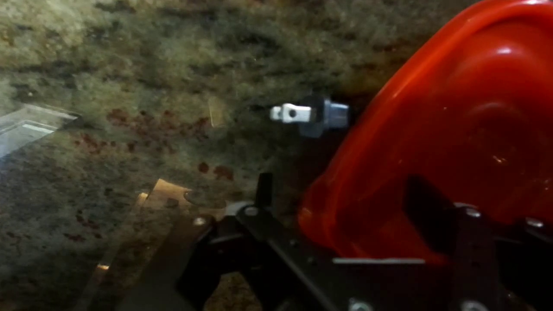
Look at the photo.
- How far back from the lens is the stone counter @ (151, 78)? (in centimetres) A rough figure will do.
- It's roughly 15 cm from the lens.
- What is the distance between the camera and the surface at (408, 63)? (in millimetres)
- Looks like 138 mm.
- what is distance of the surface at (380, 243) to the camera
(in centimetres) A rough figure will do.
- Maybe 17 cm.
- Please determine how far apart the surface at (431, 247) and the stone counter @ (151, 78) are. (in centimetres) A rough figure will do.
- I get 15 cm.
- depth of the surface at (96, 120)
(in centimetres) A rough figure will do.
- 15 cm from the camera.
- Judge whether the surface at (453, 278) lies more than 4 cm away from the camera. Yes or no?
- yes
